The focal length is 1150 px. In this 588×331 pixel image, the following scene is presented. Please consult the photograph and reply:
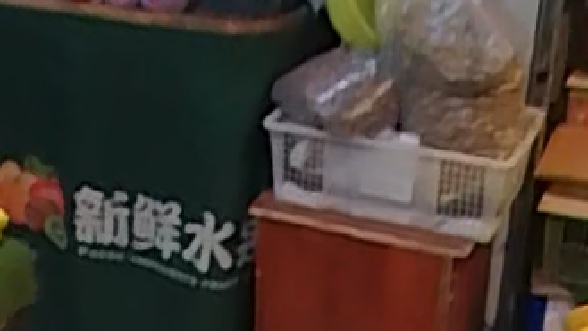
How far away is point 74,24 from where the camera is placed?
269.2cm

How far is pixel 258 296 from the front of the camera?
2498mm

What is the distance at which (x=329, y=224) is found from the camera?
2.189m

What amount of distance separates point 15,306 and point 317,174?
951mm

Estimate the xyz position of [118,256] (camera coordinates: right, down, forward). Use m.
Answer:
(-0.401, 0.209, 2.602)

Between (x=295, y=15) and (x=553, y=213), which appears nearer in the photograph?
(x=553, y=213)

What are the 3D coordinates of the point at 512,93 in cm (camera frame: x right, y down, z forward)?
(39.1, -12.9, 208.6)

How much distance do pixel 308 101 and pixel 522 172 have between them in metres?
0.465

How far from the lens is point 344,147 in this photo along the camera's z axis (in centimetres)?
219.0

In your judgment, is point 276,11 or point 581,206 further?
point 276,11

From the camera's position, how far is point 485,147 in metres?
2.082

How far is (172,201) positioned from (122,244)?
6.91 inches

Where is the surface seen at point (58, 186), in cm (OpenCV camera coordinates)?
(-55.0, 5.0, 264.5)

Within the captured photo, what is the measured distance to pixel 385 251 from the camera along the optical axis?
2158 millimetres

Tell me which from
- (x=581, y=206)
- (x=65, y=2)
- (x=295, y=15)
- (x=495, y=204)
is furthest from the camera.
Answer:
(x=65, y=2)

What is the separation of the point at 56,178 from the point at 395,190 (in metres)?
0.891

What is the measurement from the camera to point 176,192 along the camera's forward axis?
8.237 feet

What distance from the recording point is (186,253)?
8.207 ft

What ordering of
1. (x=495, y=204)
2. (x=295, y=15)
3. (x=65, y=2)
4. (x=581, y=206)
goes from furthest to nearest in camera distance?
(x=65, y=2)
(x=295, y=15)
(x=581, y=206)
(x=495, y=204)

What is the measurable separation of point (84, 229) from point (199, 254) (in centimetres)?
31.7

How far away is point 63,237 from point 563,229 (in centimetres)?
114.7

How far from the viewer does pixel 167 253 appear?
253.7 cm

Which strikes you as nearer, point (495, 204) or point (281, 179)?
point (495, 204)
